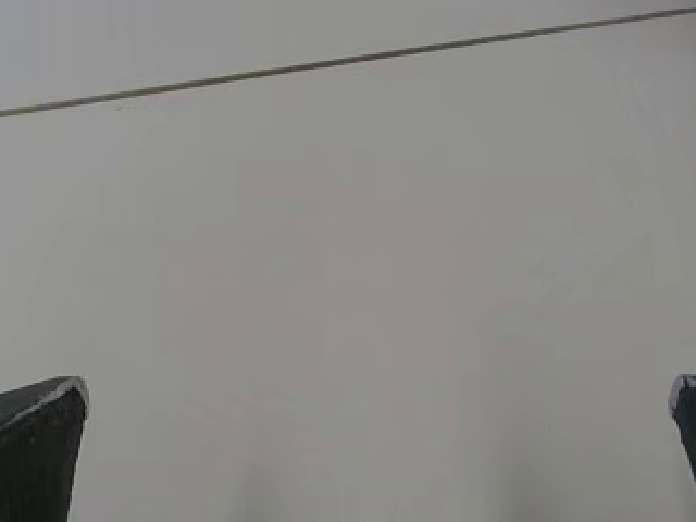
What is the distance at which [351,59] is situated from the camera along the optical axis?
0.813 ft

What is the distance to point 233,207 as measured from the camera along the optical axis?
20.4 cm

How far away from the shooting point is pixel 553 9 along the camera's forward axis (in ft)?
0.824

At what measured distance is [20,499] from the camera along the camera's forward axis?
7.5 centimetres

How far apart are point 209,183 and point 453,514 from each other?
111 mm

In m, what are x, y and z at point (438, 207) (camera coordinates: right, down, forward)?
(0.020, -0.012, 0.193)

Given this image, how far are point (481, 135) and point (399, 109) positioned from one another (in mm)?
25

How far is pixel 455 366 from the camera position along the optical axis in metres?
0.156

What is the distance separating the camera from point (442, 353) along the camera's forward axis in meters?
0.159

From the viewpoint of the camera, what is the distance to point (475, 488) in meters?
0.137

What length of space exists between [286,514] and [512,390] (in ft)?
0.147

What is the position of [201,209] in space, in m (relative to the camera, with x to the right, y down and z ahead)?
(-0.035, -0.012, 0.205)

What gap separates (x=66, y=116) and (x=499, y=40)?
0.412 feet

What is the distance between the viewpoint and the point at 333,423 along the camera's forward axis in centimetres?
15.1

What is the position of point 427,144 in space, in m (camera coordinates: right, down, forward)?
(0.019, -0.028, 0.212)

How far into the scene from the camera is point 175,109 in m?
0.241
